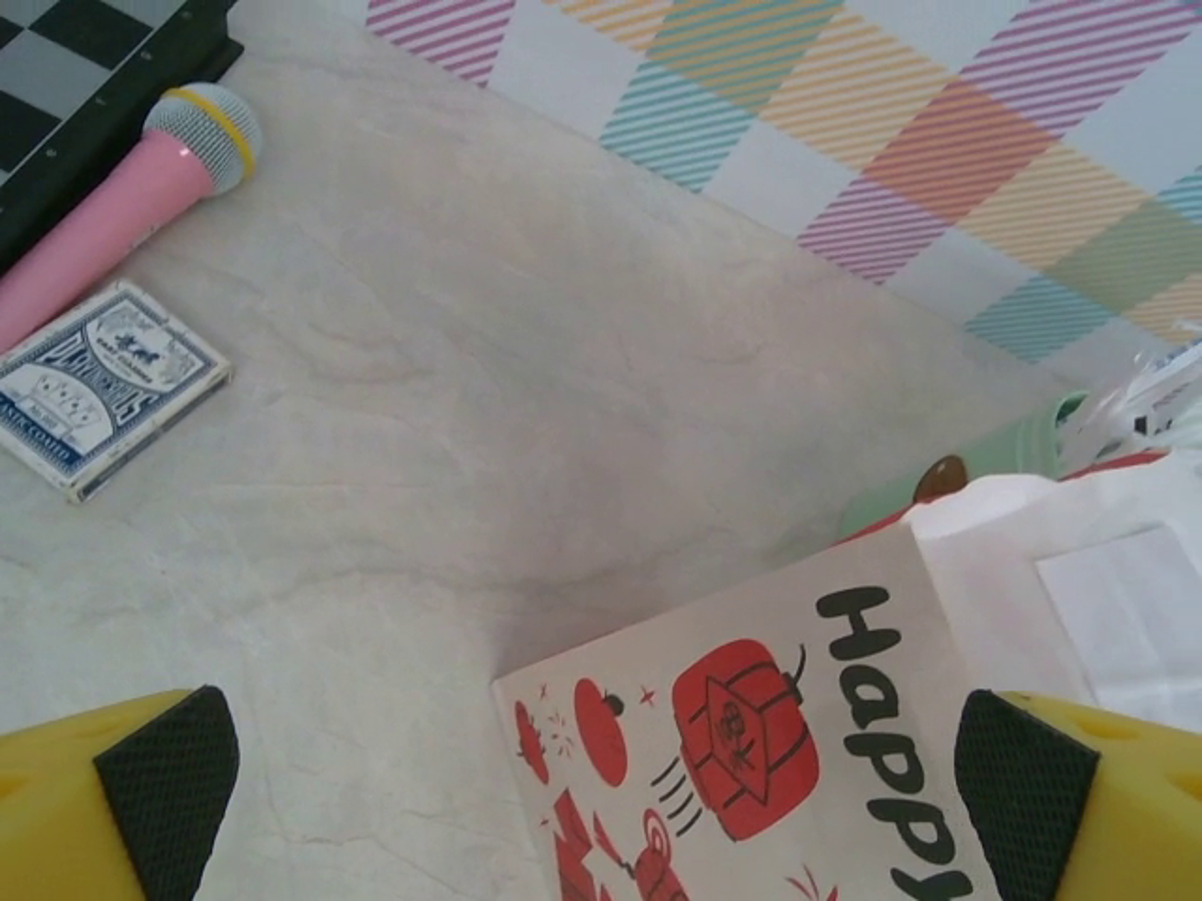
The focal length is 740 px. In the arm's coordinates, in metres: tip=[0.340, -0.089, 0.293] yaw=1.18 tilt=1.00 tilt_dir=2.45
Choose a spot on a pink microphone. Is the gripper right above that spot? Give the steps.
Pink microphone: at (141, 188)
Spot straight below the gripper: (325, 804)
Offset right in the image ≈ -0.130 m
Offset up in the image ≈ 0.266 m
Image right, in the arm's axes = (cos(yaw), sin(yaw)) = (cos(1.18), sin(1.18)) = (0.381, 0.925)
Image up, in the arm's axes = (-sin(yaw), cos(yaw)) = (-0.925, 0.381)
Move = offset right × image right + offset up × image up = -0.130 × (0.381, 0.925) + 0.266 × (-0.925, 0.381) = (-0.296, -0.019) m
Goal = tip + move = (0.340, -0.089) + (-0.296, -0.019) = (0.044, -0.108) m
Length of the move = √((-0.296)² + (-0.019)²) = 0.297 m
Lined up (within 0.02 m)? 0.297 ≥ 0.02, so no
